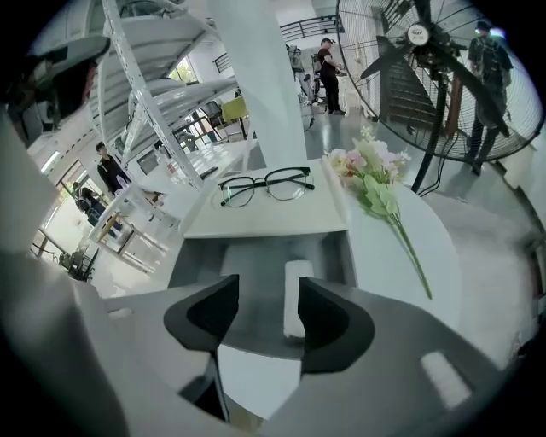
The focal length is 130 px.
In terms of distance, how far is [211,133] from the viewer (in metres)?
3.12

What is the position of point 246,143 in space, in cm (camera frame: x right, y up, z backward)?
(-17.0, 47.5, -77.5)

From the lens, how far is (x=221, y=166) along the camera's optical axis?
0.69 m

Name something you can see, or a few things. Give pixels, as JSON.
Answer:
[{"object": "open box", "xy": [248, 265]}, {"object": "pink flower stem", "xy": [375, 184]}, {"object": "round white table", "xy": [388, 255]}]

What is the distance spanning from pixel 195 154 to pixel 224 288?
4.594ft

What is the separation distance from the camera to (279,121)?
0.58 meters

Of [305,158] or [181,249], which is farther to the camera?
[305,158]

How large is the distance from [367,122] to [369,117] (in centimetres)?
20.2

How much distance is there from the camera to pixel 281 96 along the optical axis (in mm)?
495

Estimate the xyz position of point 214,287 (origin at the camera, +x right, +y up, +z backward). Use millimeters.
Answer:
(-33, -41, -65)

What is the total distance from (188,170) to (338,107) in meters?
3.04

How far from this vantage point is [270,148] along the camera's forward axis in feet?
2.30

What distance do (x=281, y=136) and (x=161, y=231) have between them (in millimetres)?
2092

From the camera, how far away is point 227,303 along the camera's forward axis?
7.3cm

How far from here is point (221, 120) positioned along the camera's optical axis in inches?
99.09

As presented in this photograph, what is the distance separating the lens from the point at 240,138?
238.8cm

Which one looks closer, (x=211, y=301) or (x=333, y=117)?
(x=211, y=301)
